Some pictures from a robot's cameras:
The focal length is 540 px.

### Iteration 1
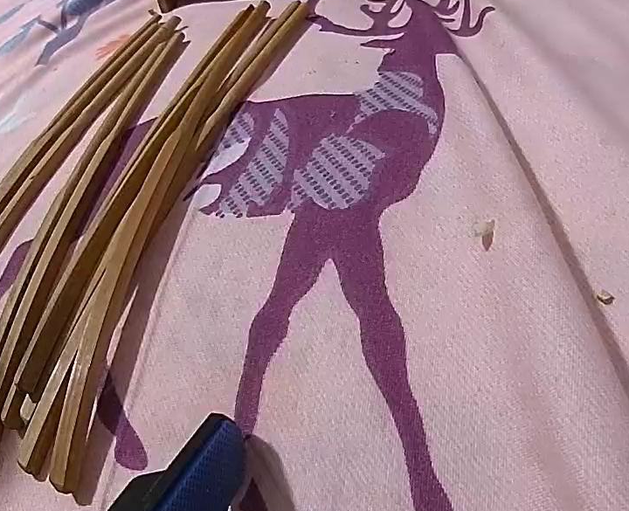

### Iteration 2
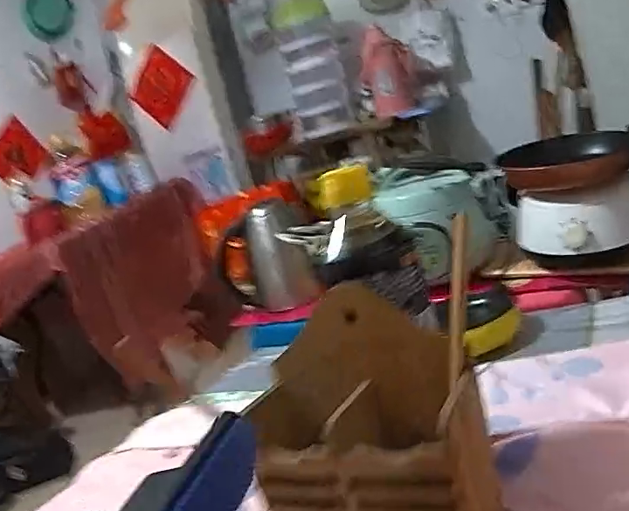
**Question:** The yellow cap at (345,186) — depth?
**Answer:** 35.2 centimeters.

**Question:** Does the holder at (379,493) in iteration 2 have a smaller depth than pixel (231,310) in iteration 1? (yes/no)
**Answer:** No.

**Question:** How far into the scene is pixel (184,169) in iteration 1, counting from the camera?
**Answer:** 17.7 centimeters.

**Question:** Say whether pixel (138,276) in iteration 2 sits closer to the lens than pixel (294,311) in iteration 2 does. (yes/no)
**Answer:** No.

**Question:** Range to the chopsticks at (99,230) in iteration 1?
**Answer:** 16.5 centimeters.

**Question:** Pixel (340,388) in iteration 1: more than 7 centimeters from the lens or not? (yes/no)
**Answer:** Yes.

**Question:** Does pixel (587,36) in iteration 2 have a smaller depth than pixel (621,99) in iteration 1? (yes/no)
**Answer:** No.

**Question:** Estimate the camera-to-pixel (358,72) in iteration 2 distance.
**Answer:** 230.4 centimeters.

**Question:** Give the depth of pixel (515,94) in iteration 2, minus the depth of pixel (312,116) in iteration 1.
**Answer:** 199.4 centimeters.

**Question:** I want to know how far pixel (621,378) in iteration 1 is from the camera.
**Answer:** 10.0 centimeters.

